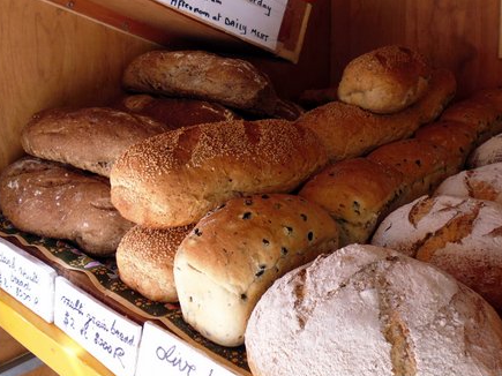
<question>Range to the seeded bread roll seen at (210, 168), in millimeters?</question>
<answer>about 662 millimeters</answer>
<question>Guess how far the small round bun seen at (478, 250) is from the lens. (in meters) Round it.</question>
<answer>about 0.60 meters</answer>
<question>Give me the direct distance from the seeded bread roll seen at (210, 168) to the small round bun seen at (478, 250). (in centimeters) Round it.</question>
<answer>about 27 centimeters</answer>
